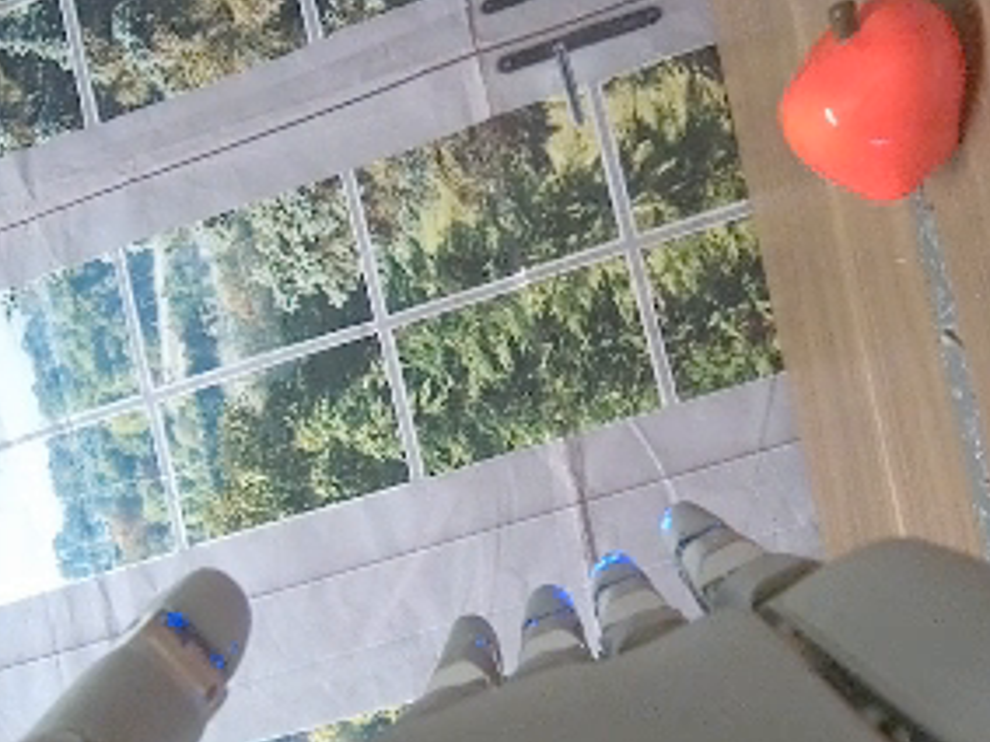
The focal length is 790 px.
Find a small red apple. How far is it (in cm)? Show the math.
Position in the image: (869, 103)
Edge pixels: (813, 51), (958, 136)
Size in the image = √((958 − 813)² + (136 − 51)²) = 168 px
Actual size ≈ 5.5 cm
Depth = focal length × actual size / size in the image = 790 × 5.5 / 168 = 25.9 cm
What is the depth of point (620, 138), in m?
0.583
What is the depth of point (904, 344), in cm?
35.6
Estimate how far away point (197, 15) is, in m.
0.628
